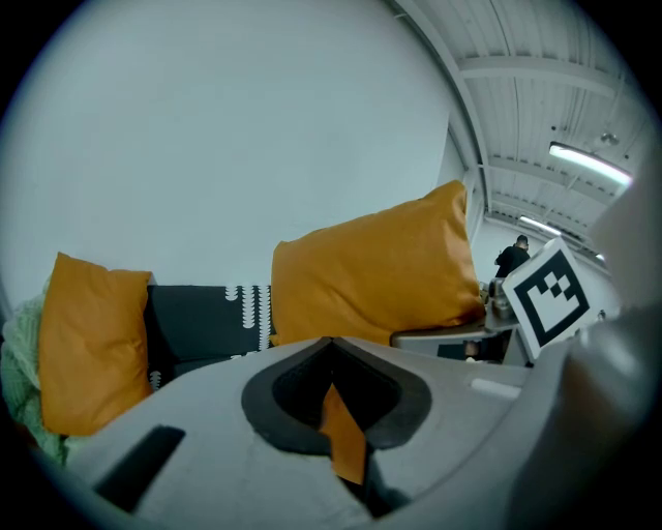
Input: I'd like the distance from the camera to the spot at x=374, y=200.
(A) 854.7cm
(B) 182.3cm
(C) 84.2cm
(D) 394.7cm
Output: C
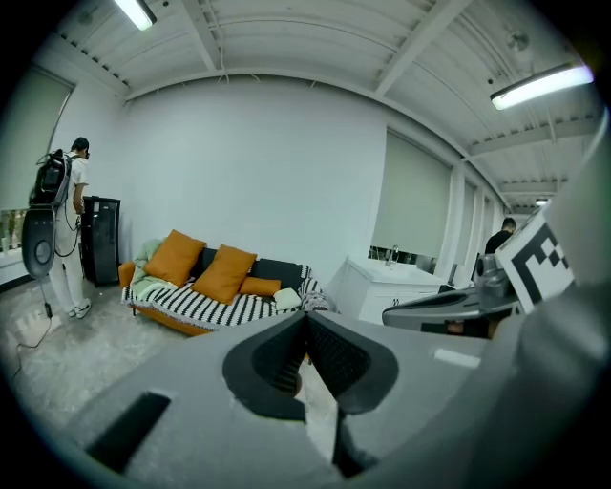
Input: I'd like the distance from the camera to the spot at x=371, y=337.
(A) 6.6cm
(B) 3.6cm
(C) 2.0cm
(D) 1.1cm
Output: A
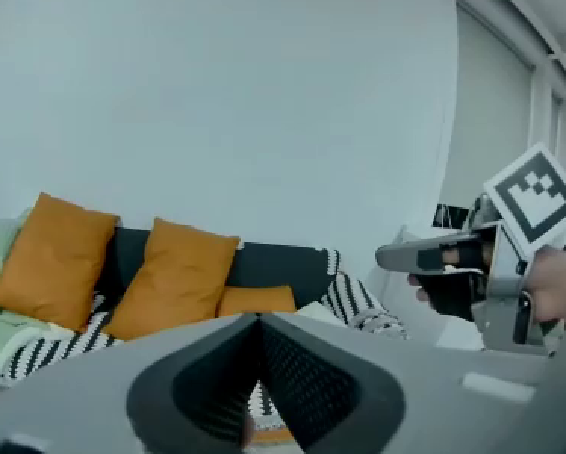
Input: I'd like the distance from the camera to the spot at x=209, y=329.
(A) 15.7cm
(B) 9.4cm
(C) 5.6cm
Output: B
